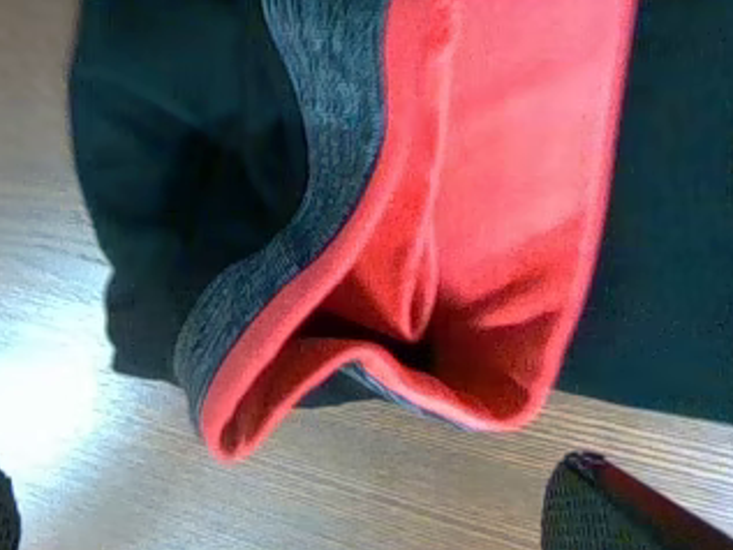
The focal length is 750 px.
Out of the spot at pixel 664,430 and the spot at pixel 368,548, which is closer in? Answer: The spot at pixel 664,430
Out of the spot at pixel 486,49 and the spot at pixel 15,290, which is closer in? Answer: The spot at pixel 486,49
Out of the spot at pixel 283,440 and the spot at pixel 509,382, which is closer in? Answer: The spot at pixel 509,382
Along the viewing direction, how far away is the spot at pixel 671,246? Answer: ~204 millimetres
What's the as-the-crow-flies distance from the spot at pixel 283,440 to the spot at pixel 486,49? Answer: ~181 millimetres
